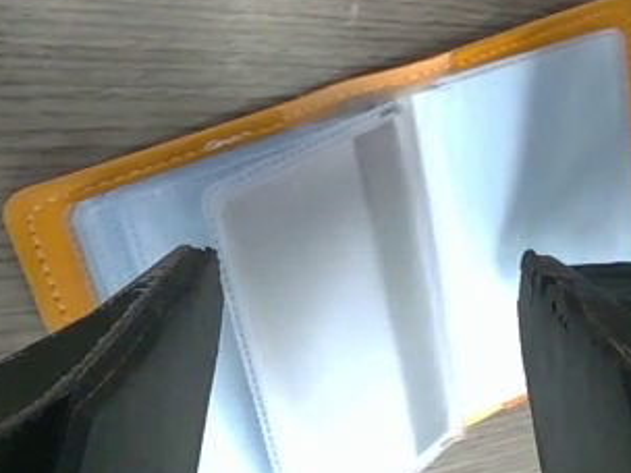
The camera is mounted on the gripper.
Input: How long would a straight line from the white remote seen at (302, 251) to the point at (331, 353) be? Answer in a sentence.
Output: This photo doesn't show any white remote.
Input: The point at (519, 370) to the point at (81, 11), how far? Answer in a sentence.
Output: It's about 14.4 centimetres.
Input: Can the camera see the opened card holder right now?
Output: Yes
